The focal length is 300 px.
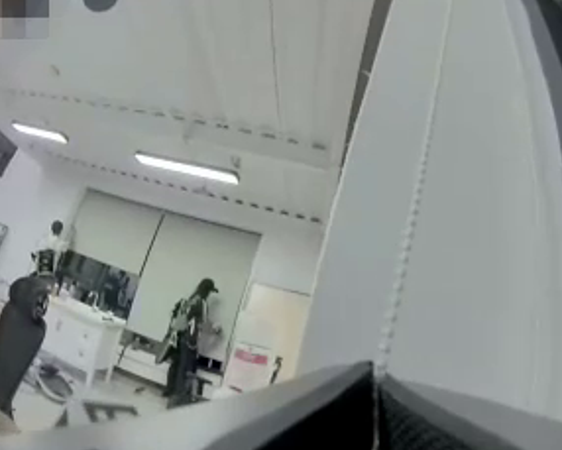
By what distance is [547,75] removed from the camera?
0.243 m

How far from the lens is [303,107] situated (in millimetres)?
2103

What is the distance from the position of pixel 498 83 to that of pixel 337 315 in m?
0.295

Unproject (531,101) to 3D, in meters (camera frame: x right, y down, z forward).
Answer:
(0.266, -0.143, 0.235)

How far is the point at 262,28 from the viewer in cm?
159.6

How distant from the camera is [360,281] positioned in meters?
0.183

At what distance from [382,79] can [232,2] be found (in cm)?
172.1

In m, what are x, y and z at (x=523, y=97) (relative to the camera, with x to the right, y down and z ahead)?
(0.256, -0.147, 0.237)

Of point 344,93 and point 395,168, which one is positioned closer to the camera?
point 395,168

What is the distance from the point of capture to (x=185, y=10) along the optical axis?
1.652 m

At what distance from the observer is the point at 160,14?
1.741 m

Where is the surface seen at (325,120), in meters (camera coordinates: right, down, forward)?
(0.305, -0.784, 2.162)

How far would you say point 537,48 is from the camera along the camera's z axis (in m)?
0.268

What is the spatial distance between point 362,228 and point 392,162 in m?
0.061

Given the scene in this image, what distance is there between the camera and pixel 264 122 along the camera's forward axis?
7.997 feet

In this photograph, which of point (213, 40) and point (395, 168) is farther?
point (213, 40)

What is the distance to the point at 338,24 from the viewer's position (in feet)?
4.559

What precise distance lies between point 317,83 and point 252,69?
45.6cm

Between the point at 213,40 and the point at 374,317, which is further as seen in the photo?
the point at 213,40

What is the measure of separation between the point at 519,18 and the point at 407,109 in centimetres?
33.0

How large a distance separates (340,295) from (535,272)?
160mm
